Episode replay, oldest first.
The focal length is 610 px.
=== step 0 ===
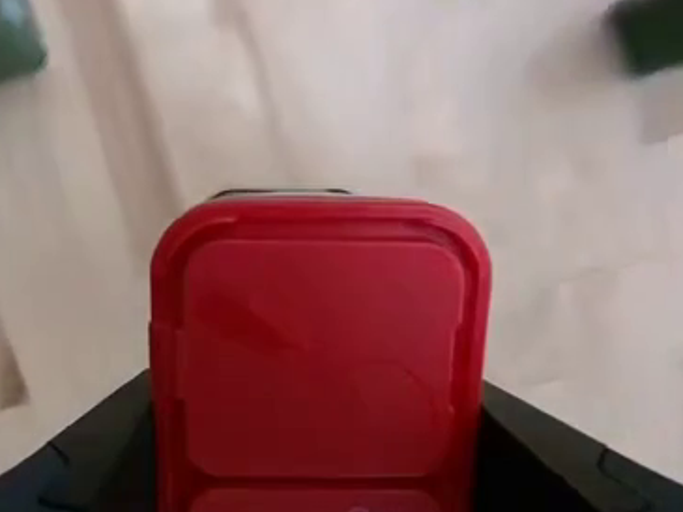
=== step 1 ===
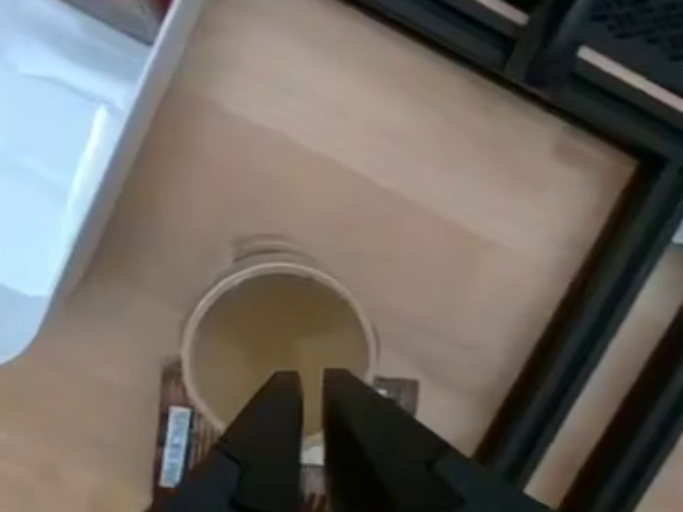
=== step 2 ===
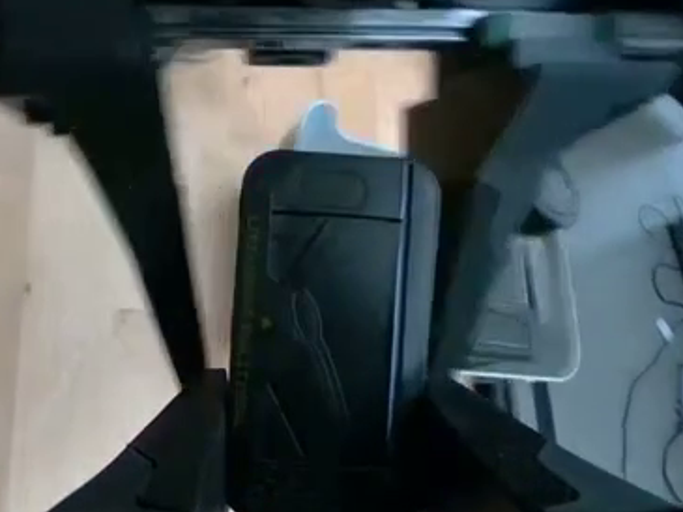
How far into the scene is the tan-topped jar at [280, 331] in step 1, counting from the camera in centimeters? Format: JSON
{"value_cm": 17.6}
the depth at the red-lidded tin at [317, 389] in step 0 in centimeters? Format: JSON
{"value_cm": 8.1}
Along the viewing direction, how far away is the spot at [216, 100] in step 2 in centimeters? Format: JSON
{"value_cm": 38.0}
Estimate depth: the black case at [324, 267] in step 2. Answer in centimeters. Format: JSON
{"value_cm": 9.2}
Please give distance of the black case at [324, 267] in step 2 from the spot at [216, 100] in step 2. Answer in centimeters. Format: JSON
{"value_cm": 31.5}
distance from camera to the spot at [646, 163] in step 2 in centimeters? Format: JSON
{"value_cm": 247.7}
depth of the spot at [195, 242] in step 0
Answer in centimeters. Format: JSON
{"value_cm": 7.6}
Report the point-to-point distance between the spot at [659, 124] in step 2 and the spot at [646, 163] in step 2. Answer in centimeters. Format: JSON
{"value_cm": 25.4}
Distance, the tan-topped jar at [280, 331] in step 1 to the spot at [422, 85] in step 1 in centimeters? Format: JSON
{"value_cm": 15.6}
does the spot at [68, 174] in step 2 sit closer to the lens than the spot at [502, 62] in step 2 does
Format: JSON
{"value": false}
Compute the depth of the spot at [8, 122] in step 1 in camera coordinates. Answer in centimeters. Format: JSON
{"value_cm": 25.6}
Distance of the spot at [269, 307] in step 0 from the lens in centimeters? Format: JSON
{"value_cm": 7.9}
